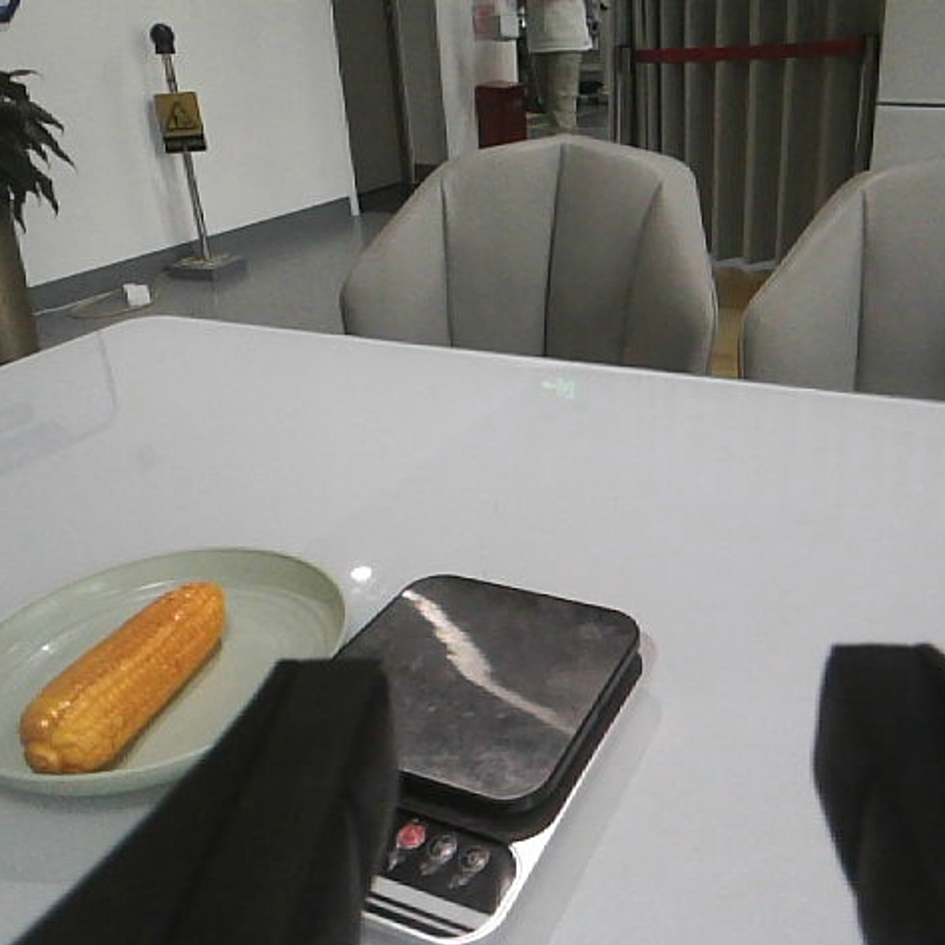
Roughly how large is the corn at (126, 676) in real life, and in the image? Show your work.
Physical size ≈ 12.8 cm
Edge pixels: (35, 768), (217, 586)
Apparent size = √((217 − 35)² + (768 − 586)²) = 257 px
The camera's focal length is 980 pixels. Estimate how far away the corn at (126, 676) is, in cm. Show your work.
Distance = focal length × physical size ÷ apparent size = 980 × 12.8 ÷ 257 = 48.8 cm
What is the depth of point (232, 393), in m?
0.925
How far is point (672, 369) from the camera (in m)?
1.147
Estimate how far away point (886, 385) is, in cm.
113.4
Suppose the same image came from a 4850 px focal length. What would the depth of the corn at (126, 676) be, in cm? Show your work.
Distance = focal length × physical size ÷ apparent size = 4850 × 12.8 ÷ 257 = 241.6 cm
